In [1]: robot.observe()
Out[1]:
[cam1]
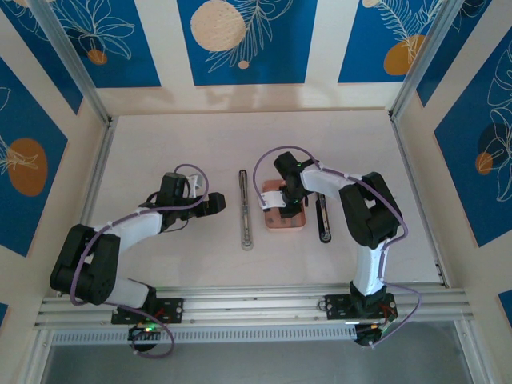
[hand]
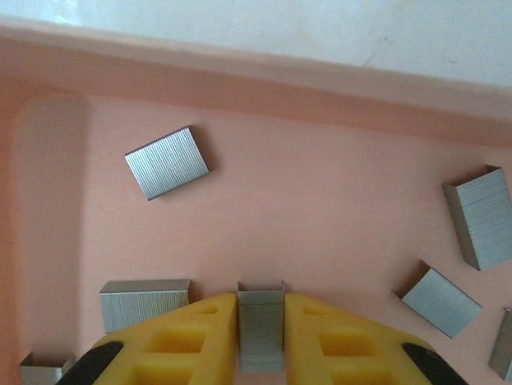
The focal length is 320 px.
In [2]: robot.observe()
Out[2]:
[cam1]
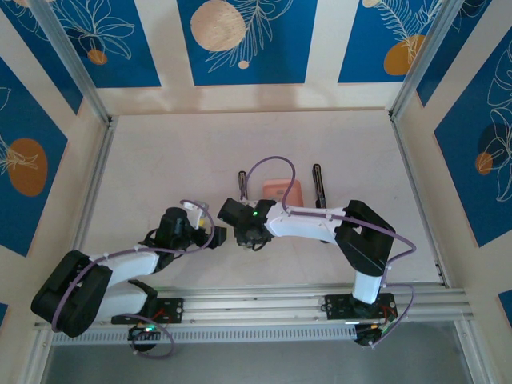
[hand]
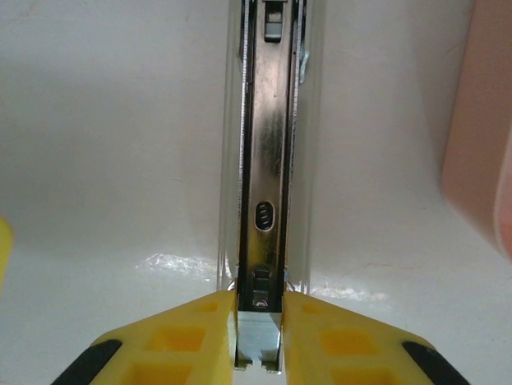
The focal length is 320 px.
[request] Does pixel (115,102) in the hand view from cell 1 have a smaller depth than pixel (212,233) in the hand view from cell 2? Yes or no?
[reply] yes
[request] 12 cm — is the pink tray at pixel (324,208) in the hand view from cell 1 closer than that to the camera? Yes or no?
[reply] yes
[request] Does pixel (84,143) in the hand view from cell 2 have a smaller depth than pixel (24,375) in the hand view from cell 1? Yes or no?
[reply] no
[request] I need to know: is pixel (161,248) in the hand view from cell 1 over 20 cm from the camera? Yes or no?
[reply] no
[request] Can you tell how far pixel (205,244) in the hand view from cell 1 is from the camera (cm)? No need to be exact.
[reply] 9 cm
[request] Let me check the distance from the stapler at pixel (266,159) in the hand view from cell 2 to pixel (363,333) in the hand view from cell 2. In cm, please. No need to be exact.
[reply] 5 cm
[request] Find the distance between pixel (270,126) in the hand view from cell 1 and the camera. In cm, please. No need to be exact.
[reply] 8 cm
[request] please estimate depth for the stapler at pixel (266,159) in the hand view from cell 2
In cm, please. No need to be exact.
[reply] 9 cm
